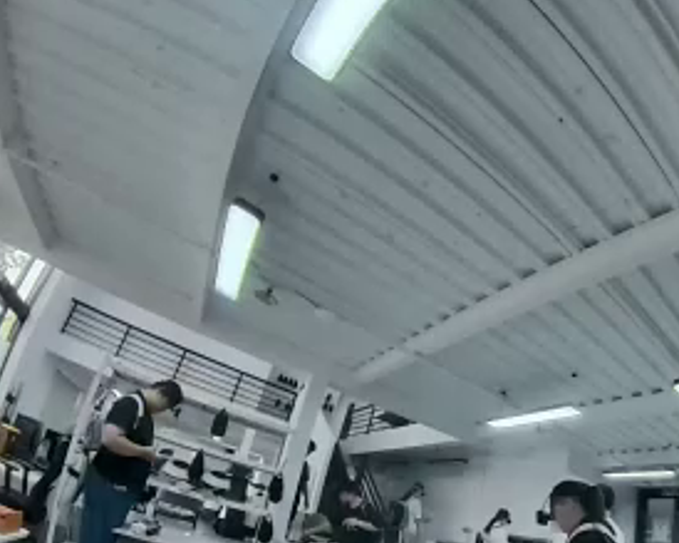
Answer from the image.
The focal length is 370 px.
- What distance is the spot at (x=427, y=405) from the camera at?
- Looks like 459.3 centimetres.
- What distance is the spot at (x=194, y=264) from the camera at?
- Looks like 368.7 centimetres.
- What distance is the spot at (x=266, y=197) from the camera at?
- Looks like 277.8 centimetres.
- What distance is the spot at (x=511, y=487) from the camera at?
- Looks like 399.9 centimetres.
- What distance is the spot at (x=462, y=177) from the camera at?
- Looks like 202.0 centimetres.
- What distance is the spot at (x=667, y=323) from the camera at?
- Looks like 195.9 centimetres.
